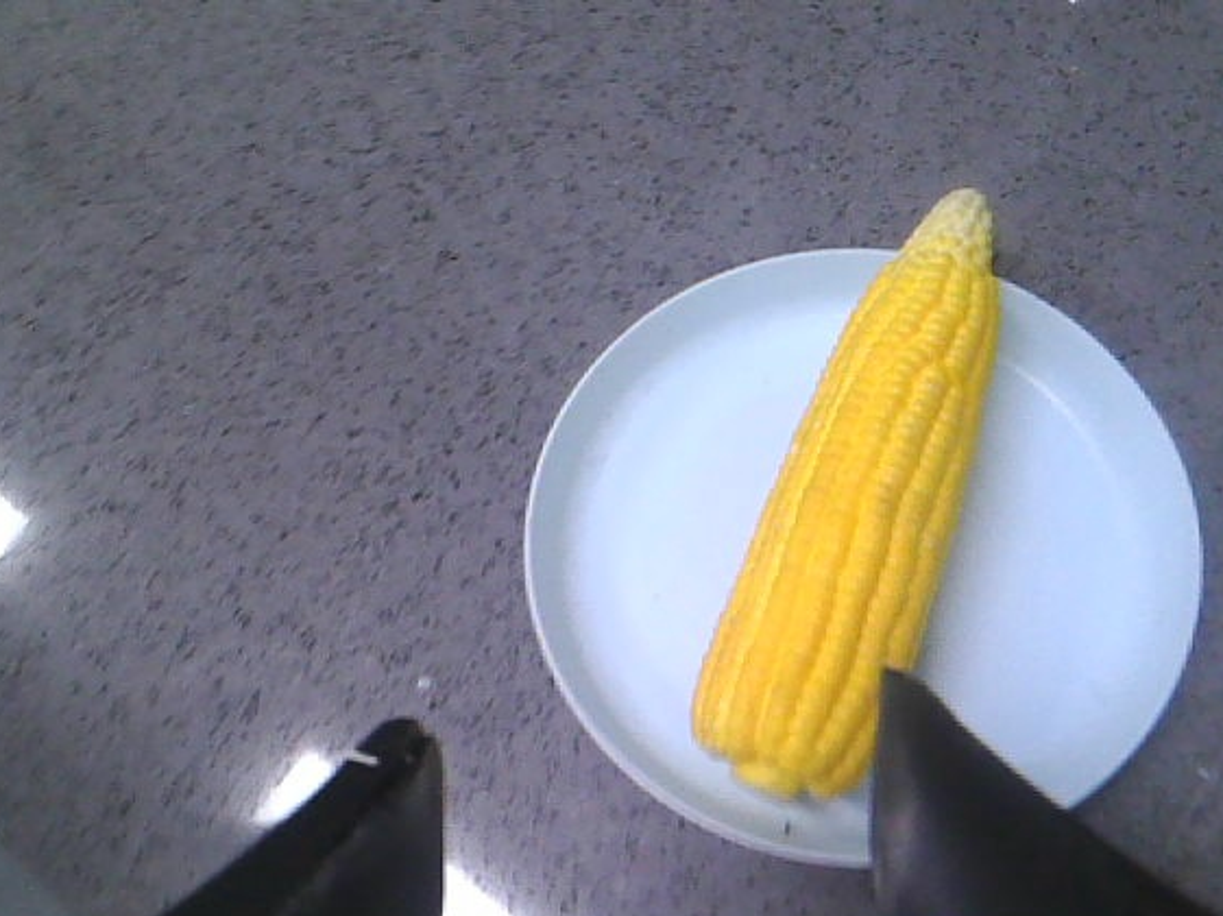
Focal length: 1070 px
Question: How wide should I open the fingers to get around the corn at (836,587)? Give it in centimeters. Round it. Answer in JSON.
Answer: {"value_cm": 5}

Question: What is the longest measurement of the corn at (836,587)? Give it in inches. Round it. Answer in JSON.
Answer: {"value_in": 7}

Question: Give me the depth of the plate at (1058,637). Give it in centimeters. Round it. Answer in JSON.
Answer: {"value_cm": 30}

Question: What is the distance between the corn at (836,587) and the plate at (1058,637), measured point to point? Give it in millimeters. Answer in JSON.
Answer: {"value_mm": 73}

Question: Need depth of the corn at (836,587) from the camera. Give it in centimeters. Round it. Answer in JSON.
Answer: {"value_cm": 27}

